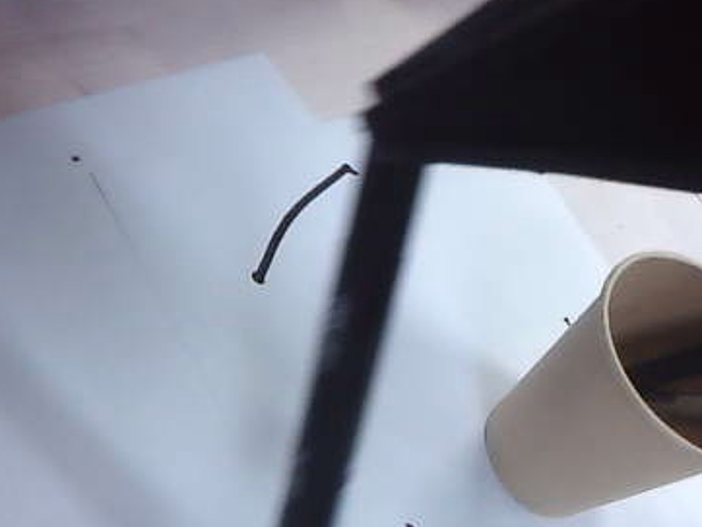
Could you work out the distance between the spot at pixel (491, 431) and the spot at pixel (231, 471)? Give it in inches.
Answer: approx. 4.0 inches
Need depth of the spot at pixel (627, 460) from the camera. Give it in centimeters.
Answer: approx. 27.4 centimeters
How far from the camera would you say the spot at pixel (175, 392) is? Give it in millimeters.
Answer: approx. 303 millimeters
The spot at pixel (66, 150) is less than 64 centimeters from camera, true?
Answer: yes
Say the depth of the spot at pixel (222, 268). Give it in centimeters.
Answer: approx. 33.6 centimeters
